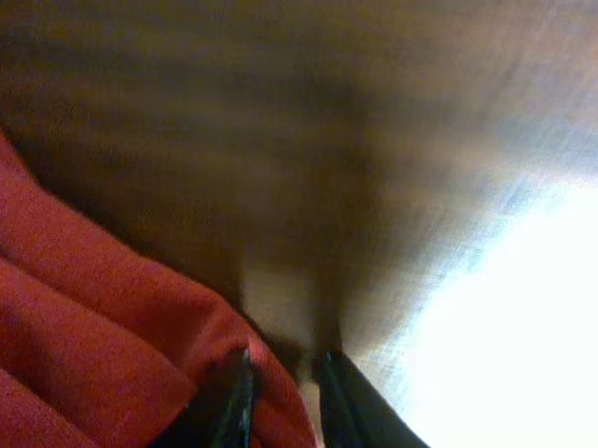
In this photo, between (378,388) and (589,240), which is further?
(378,388)

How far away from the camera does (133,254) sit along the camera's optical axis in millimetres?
90

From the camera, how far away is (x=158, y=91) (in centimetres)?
7.9

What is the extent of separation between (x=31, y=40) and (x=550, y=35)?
0.096m

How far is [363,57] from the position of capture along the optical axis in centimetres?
7.1

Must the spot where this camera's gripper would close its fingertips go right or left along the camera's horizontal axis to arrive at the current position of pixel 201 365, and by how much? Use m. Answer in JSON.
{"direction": "left", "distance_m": 0.019}

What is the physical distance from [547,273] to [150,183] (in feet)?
0.270

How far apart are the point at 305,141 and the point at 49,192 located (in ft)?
0.204

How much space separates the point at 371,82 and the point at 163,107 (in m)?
0.041

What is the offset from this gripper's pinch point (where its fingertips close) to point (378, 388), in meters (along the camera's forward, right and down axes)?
(0.002, 0.022, 0.005)

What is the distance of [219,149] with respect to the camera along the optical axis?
82 millimetres

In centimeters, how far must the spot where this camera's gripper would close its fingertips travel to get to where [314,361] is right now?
0.8

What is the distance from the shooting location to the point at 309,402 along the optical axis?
6.7 cm

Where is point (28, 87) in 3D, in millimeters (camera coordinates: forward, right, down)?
(84, -58, -29)

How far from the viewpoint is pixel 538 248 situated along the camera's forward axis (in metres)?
0.077

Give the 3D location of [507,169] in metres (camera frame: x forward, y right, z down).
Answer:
(0.073, 0.037, -0.010)

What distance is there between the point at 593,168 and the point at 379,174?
0.118ft

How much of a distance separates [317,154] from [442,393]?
0.062m

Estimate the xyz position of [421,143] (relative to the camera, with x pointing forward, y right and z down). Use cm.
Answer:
(7.4, 2.2, -1.5)

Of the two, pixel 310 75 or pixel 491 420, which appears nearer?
pixel 310 75

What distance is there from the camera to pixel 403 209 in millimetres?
79

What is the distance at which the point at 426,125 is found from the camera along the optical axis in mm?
73

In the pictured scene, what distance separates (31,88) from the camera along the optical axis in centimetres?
8.4
